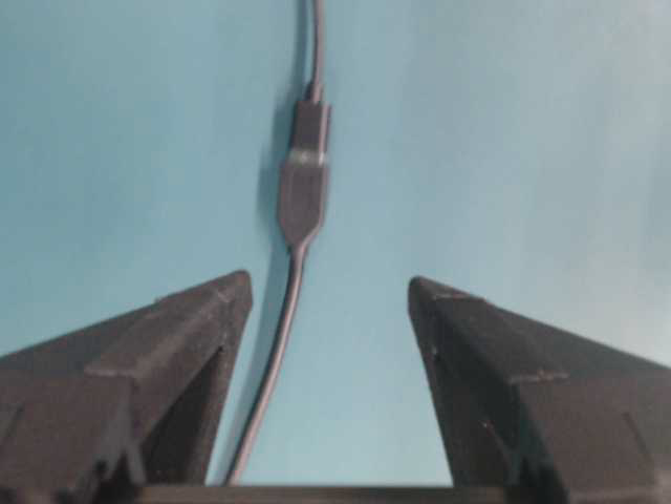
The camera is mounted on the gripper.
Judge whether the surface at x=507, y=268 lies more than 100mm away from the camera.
yes
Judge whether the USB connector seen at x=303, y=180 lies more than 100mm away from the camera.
yes
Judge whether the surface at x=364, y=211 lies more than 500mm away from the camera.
no
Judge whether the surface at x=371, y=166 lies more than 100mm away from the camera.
yes
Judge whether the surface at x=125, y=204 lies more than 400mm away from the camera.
no
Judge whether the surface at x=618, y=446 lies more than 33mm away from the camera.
yes
